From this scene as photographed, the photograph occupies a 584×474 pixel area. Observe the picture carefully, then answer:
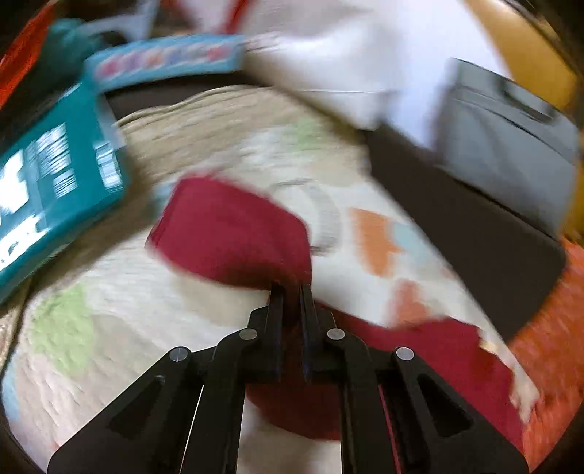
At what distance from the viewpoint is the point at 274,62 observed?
0.262 m

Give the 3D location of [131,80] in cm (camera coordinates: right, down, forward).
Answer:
(-18.3, -18.6, 16.4)

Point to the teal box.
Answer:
(54, 190)

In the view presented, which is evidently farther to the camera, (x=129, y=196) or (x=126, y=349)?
(x=129, y=196)

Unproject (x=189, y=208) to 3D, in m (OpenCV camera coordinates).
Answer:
(-0.084, -0.027, 0.178)

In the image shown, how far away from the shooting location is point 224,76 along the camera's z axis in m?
0.249

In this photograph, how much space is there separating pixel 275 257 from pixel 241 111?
0.222m

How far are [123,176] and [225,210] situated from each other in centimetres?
9.2

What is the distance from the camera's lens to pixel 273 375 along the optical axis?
0.065m

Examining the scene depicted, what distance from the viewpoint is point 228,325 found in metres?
0.171

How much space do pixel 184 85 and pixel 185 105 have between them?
0.125 ft

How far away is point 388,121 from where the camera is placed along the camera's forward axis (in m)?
0.392

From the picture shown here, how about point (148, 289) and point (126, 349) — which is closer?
point (126, 349)

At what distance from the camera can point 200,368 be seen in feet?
0.216

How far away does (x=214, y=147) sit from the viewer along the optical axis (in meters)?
0.245

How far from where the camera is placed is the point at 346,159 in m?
0.376

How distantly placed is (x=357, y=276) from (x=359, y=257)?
1.04 inches

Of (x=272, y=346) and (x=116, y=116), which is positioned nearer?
(x=272, y=346)
